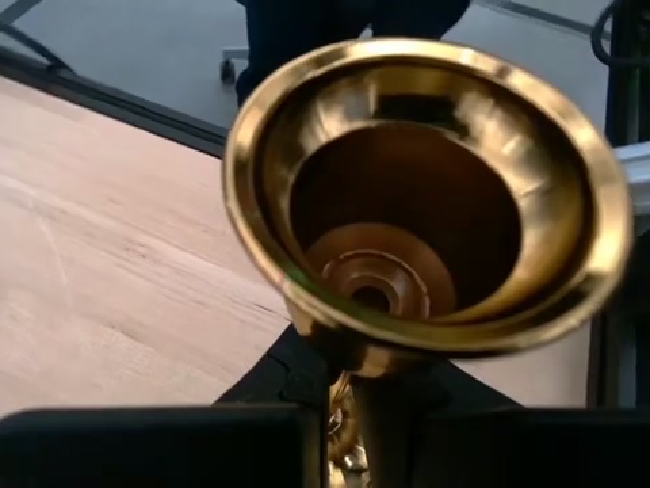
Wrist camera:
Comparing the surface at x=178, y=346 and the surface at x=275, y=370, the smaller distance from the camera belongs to the surface at x=275, y=370.
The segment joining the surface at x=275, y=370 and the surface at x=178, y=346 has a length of 0.134 meters.
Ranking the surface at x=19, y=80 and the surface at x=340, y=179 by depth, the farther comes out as the surface at x=19, y=80.
